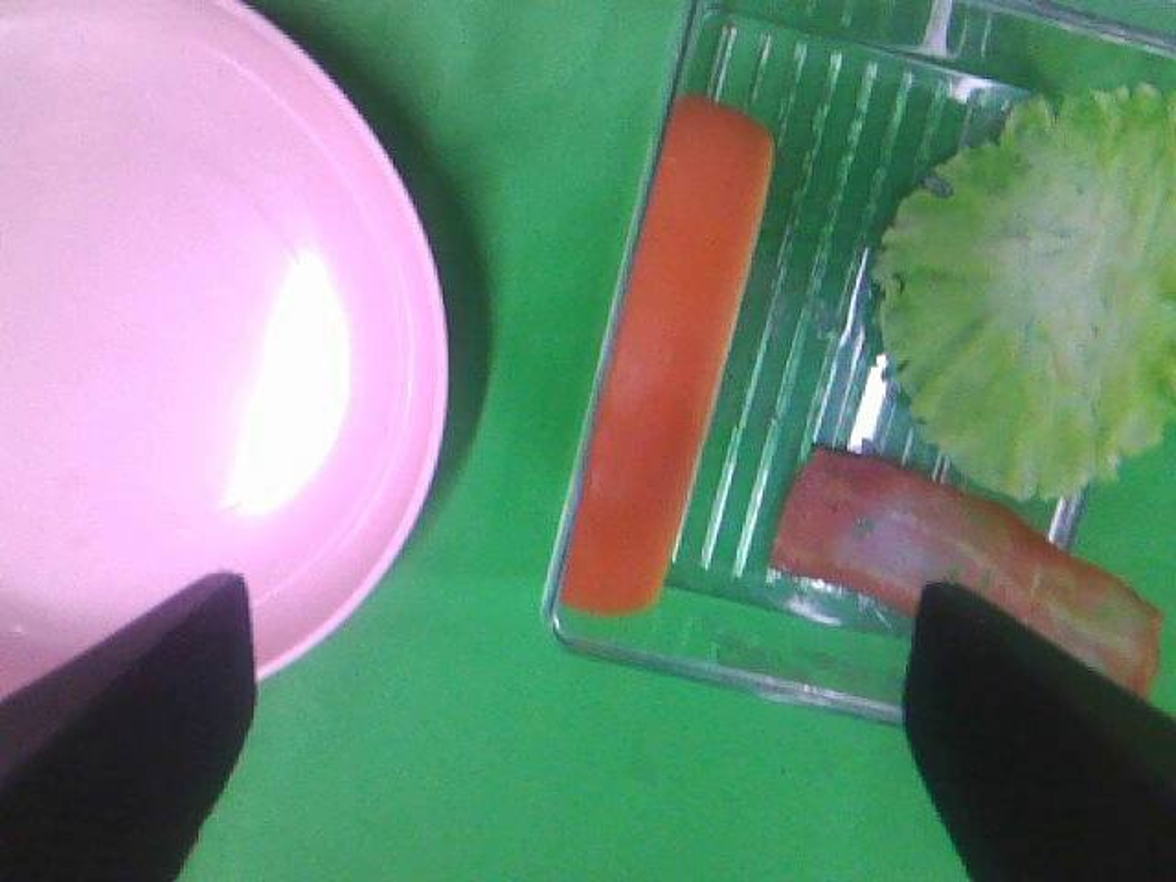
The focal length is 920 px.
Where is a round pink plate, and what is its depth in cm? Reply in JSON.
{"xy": [223, 322], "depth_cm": 25.9}
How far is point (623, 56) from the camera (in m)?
0.270
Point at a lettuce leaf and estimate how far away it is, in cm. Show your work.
Position in the image: (1026, 316)
Opposite edges: (1025, 101), (1025, 497)
Apparent size = 497 − 101 = 396 px
True size ≈ 11.7 cm
Distance = focal length × true size / apparent size = 920 × 11.7 / 396 = 27.2 cm
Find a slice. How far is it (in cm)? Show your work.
Position in the image: (691, 261)
Opposite edges: (601, 613), (731, 109)
Apparent size = √((731 − 601)² + (613 − 109)²) = 520 px
True size ≈ 9.2 cm
Distance = focal length × true size / apparent size = 920 × 9.2 / 520 = 16.3 cm
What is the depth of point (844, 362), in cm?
28.7
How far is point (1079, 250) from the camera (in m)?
0.261
